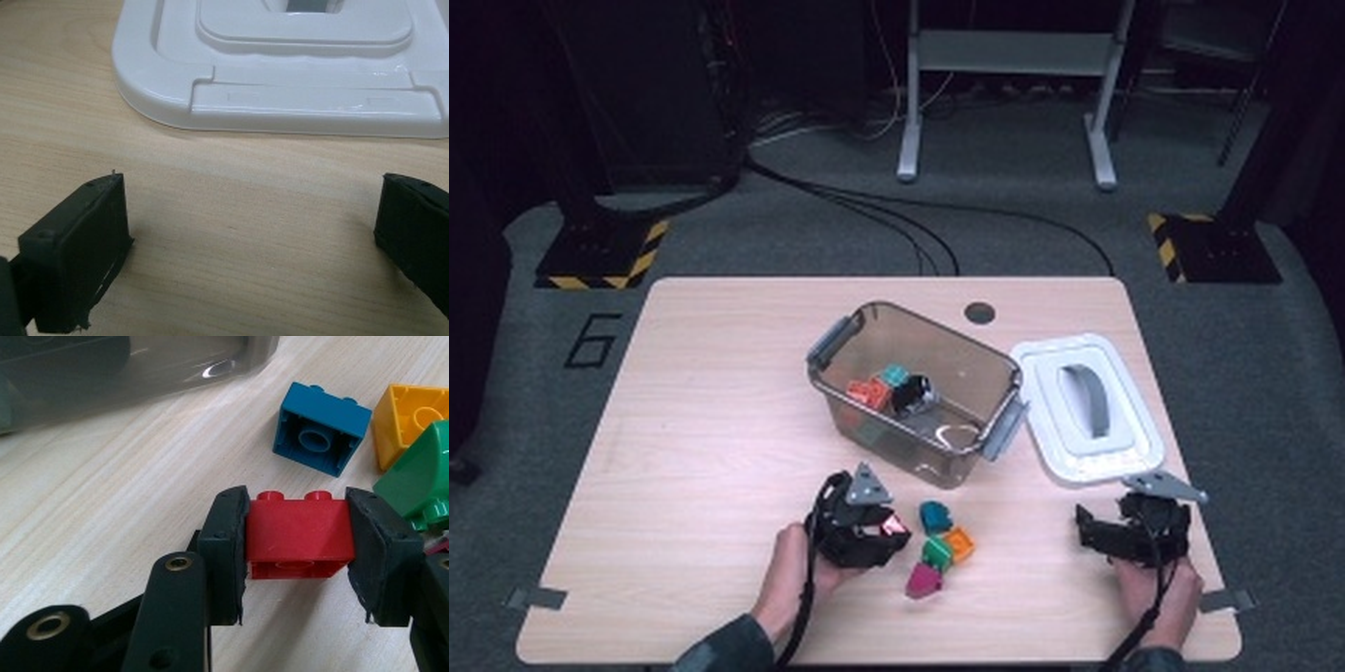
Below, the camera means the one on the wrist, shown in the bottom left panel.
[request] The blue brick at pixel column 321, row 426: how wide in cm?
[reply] 3.2 centimetres
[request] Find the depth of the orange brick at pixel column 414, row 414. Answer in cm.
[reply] 12.9 centimetres
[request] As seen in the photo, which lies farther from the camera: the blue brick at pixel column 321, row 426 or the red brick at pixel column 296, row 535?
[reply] the blue brick
